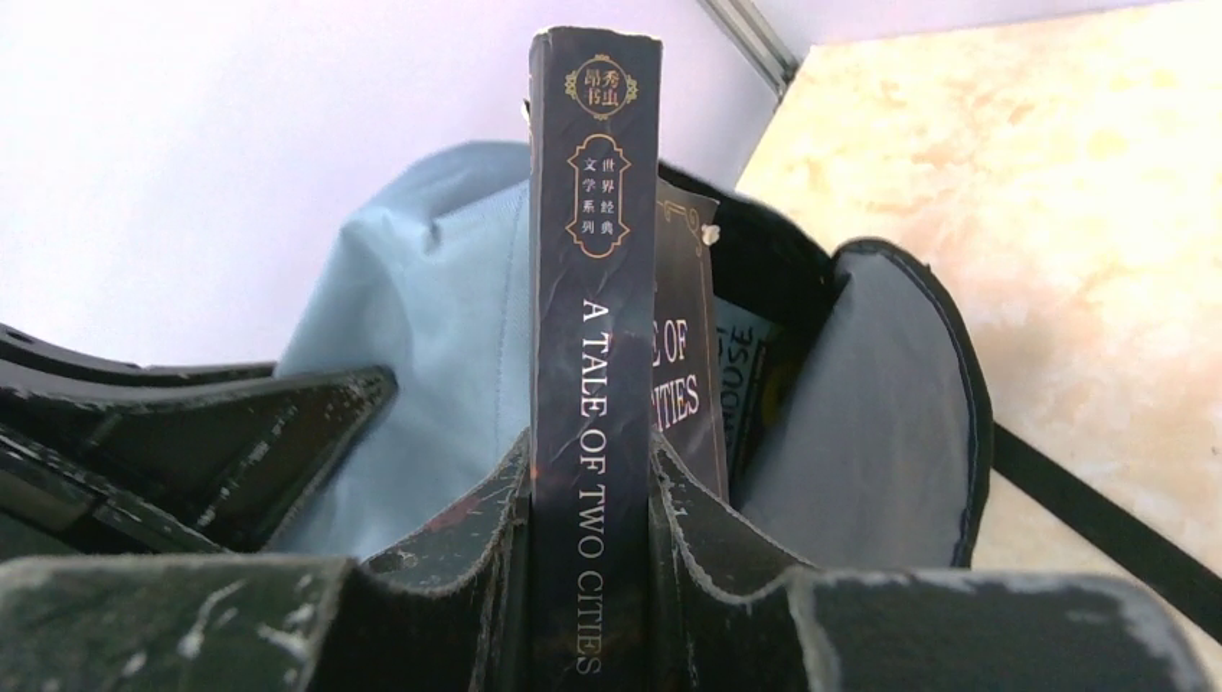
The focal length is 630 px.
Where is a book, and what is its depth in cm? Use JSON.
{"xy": [595, 68], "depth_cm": 9.4}
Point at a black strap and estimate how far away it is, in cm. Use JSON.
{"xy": [1182, 580], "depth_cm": 32.3}
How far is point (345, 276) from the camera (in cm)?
22.9
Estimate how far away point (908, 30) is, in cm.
60.0
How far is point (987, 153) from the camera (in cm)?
49.5
